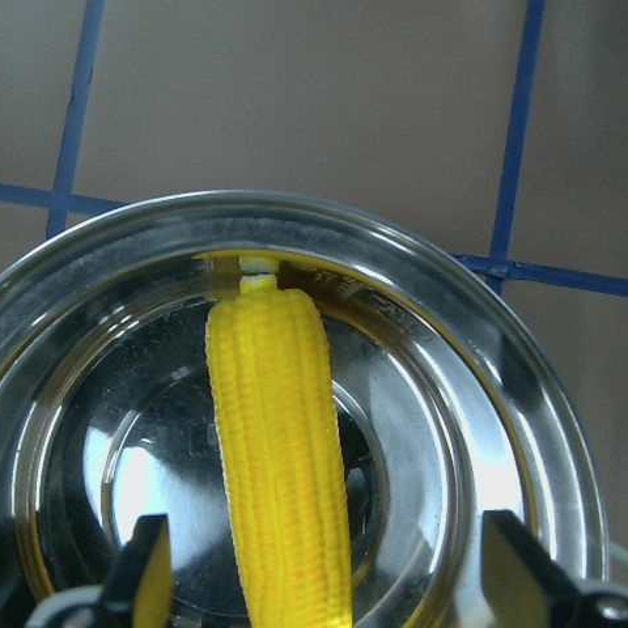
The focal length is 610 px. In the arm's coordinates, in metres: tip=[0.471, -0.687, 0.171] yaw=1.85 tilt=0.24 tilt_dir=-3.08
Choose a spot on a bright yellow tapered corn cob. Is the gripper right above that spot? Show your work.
Bright yellow tapered corn cob: at (267, 340)
Going straight down, the gripper lands at: (302, 493)
Gap right in the image ≈ -0.012 m
Gap up in the image ≈ 0.056 m
Image right, in the arm's axes = (cos(yaw), sin(yaw)) = (cos(1.85), sin(1.85)) = (-0.276, 0.961)
Image up, in the arm's axes = (-sin(yaw), cos(yaw)) = (-0.961, -0.276)
Move = gap right · image right + gap up · image up = -0.012 · (-0.276, 0.961) + 0.056 · (-0.961, -0.276) = (-0.051, -0.027) m
New position = tip + move = (0.471, -0.687) + (-0.051, -0.027) = (0.420, -0.714) m
Length of the move = √((-0.051)² + (-0.027)²) = 0.058 m
Lined up (within 0.02 m)? 0.058 ≥ 0.02, so no
